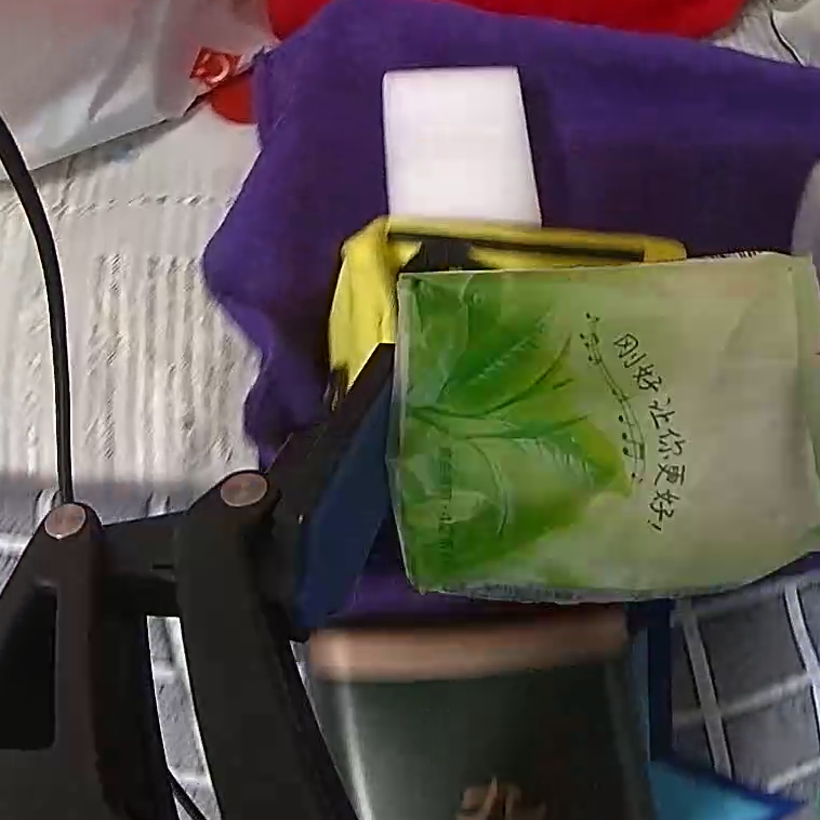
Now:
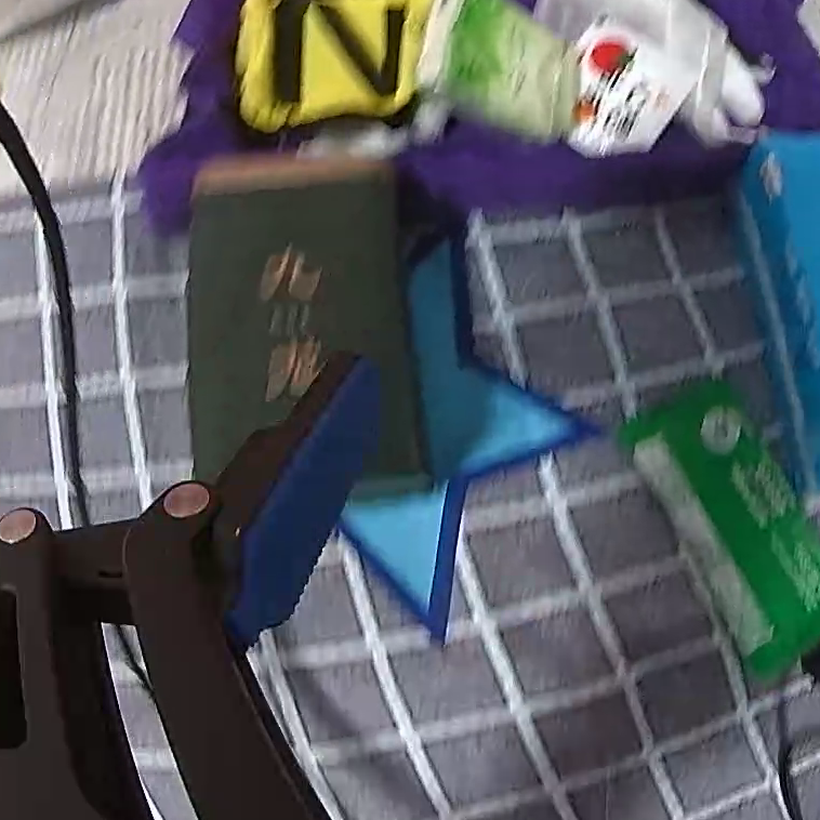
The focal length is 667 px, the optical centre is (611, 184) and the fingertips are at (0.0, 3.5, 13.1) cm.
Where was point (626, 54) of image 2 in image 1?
out of view
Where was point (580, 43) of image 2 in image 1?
out of view
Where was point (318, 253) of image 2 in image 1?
[538, 782]
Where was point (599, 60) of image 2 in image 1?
out of view
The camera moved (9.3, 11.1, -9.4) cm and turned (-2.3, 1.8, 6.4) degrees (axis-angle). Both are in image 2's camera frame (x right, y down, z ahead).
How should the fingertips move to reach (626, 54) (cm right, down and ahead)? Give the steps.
In image 1: out of view, so can't triangulate
Depth by eye ≈ 33.2 cm
Right of the camera = (x - centre x) · depth / focal length = (626 - 611) · 33.2 / 667 = 0.7 cm
Down from the camera = (y - centre y) · depth / focal length = (54 - 184) · 33.2 / 667 = -6.5 cm
From the fingertips = (right, down, depth) - fingertips = (0.7, -6.5, 33.2) - (0.0, 3.5, 13.1) = (0.7, -10.0, 20.1) cm
Between the fingers? no
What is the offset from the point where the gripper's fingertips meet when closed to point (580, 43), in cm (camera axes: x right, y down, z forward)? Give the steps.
In image 1: out of view, so can't triangulate
Depth by eye ≈ 33.6 cm
Right of the camera = (x - centre x) · depth / focal length = (580 - 611) · 33.6 / 667 = -1.6 cm
Down from the camera = (y - centre y) · depth / focal length = (43 - 184) · 33.6 / 667 = -7.1 cm
From the fingertips = (right, down, depth) - fingertips = (-1.6, -7.1, 33.6) - (0.0, 3.5, 13.1) = (-1.6, -10.6, 20.5) cm
Between the fingers? no
